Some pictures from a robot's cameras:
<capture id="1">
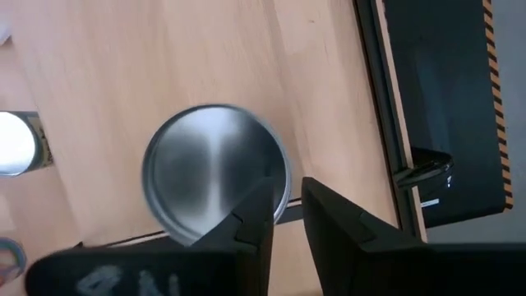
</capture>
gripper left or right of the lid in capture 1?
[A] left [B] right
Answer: B
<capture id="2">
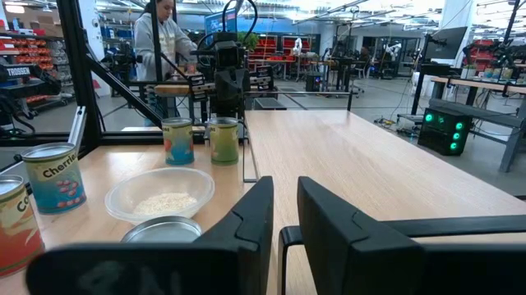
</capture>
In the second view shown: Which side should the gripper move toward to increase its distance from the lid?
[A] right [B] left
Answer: A
